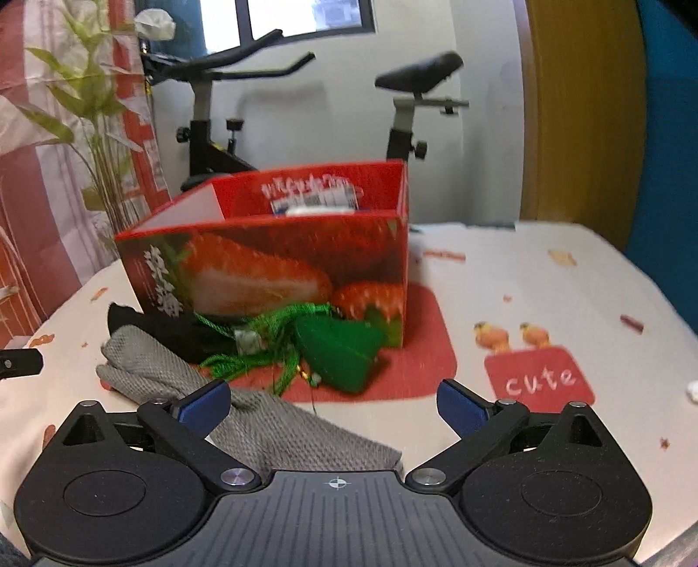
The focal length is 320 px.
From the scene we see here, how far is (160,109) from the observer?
1.008m

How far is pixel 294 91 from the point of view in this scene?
975 millimetres

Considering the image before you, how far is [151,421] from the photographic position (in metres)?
0.072

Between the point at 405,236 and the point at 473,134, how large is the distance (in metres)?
0.900

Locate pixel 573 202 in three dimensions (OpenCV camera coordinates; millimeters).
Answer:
(487, -209, 502)

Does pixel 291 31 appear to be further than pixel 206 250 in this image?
Yes

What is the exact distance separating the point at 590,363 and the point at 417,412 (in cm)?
18.1

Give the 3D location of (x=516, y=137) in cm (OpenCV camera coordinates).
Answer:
(39.8, -36.4, 55.6)

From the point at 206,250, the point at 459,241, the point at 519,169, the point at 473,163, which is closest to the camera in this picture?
the point at 206,250

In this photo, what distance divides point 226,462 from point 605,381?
0.312 meters

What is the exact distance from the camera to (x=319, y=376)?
0.269 m

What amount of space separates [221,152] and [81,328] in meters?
0.673

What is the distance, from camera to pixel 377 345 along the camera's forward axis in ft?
0.854

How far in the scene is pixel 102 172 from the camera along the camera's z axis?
550mm

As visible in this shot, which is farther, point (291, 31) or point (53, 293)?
point (291, 31)

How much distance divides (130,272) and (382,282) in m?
0.279

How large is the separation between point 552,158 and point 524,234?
0.180 m

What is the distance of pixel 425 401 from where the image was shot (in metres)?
0.243

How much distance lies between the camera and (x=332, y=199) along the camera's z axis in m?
0.452

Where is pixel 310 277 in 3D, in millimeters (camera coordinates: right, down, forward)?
(-19, -23, 269)

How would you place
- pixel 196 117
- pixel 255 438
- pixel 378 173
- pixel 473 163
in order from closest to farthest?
pixel 255 438 → pixel 378 173 → pixel 196 117 → pixel 473 163

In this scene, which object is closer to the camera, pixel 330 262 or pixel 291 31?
pixel 330 262

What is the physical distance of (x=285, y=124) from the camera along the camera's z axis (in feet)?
3.424
